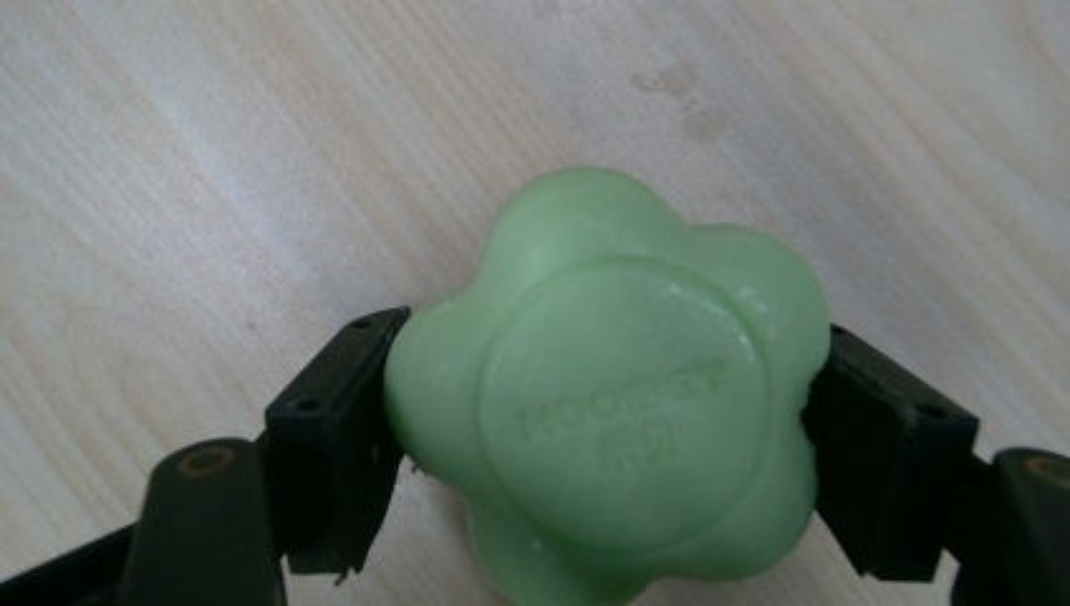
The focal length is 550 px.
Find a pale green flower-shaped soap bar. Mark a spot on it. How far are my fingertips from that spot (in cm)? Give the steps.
Where the fingertips would meet: pixel (577, 334), depth ≈ 11.2 cm
Pale green flower-shaped soap bar: pixel (599, 377), depth ≈ 6.6 cm
Ahead = object depth − fingertip depth = 6.6 − 11.2 = -4.6 cm
Right of the fingertips ≈ -0.1 cm
Down from the fingertips ≈ 0.3 cm
Straight-line distance = √(ahead² + right² + down²) = √((-4.6)² + (-0.1)² + 0.3²) = 4.6 cm
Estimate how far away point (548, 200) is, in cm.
7.1
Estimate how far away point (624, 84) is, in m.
0.10
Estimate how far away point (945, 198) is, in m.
0.11
